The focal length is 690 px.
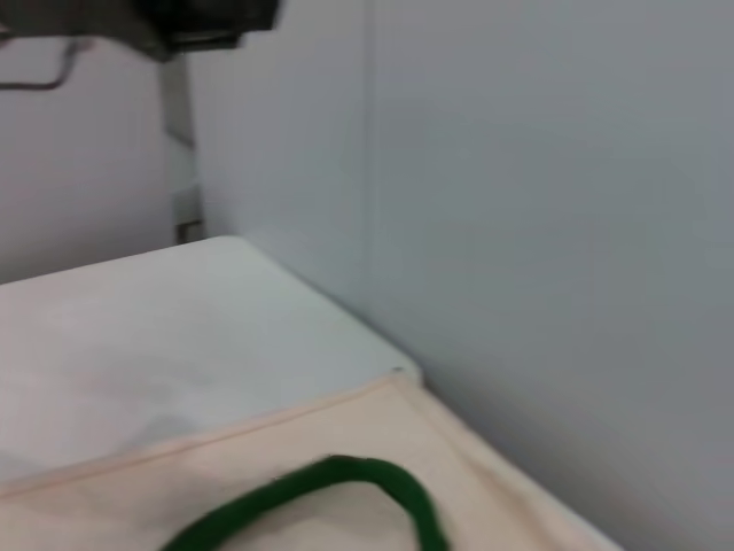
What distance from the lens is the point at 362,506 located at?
1.515ft

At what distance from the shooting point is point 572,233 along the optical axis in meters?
0.436

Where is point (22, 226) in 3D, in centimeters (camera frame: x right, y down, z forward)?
(-44.5, -6.4, 88.6)

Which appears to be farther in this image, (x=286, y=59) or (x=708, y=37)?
(x=286, y=59)

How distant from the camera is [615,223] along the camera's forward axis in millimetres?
407

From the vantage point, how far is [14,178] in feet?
2.828

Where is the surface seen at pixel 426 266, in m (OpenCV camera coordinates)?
(0.043, -0.009, 0.584)

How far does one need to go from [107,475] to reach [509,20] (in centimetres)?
41.7

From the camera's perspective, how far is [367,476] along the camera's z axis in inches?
18.96

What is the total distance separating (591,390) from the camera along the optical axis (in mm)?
455

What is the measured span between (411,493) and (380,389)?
13.9cm

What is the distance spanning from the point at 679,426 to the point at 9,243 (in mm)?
804

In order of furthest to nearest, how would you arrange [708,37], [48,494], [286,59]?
[286,59] → [48,494] → [708,37]

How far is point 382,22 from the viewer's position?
1.830ft

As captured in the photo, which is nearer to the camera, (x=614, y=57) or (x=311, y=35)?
(x=614, y=57)

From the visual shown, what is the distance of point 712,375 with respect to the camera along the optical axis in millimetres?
376

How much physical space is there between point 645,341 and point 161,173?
30.26 inches

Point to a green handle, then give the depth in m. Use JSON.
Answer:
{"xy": [332, 471], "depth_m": 0.485}
